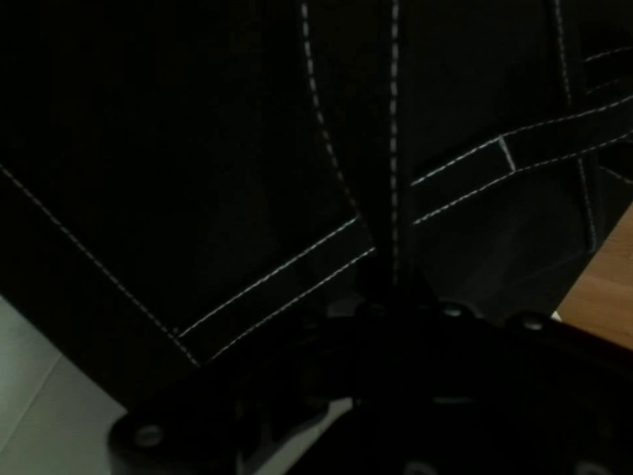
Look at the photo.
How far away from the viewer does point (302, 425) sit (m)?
The camera is 0.119 m from point (302, 425).
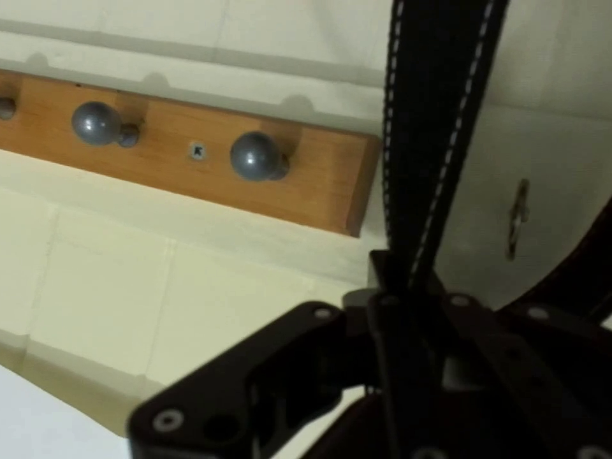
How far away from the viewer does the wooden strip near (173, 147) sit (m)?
The camera is 0.224 m from the wooden strip near (173, 147).
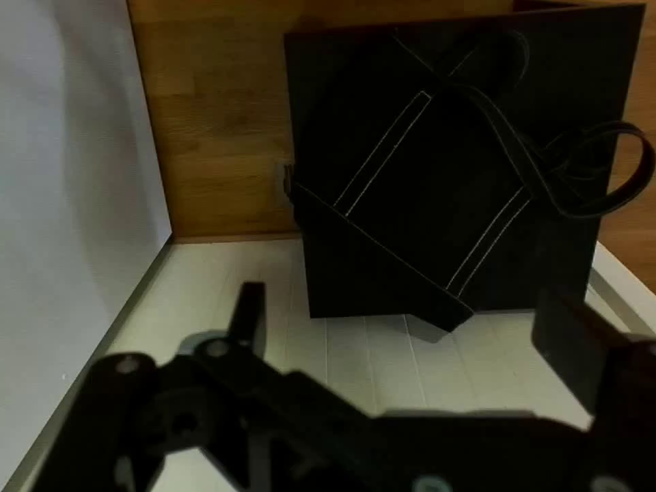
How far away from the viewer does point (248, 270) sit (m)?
The camera is 1.326 m from point (248, 270).
